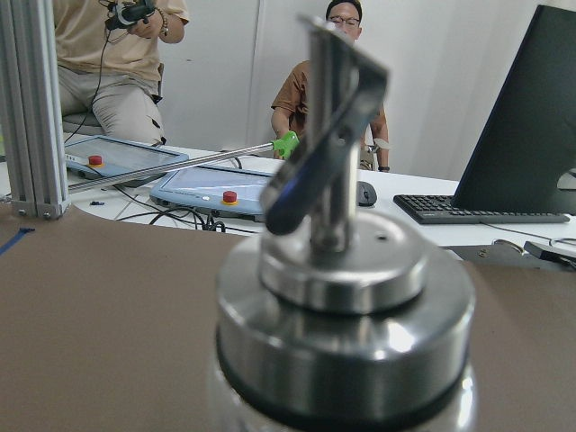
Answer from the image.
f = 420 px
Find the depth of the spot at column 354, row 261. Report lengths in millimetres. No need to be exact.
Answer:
The depth is 159 millimetres.
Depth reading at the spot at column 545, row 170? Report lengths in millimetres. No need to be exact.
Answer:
The spot at column 545, row 170 sits about 683 millimetres away.
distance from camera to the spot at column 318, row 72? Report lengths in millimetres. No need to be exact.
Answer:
Somewhere near 149 millimetres.
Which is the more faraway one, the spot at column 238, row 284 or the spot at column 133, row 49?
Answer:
The more distant is the spot at column 133, row 49.
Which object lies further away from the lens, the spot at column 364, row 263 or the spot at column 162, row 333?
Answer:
It would be the spot at column 162, row 333.
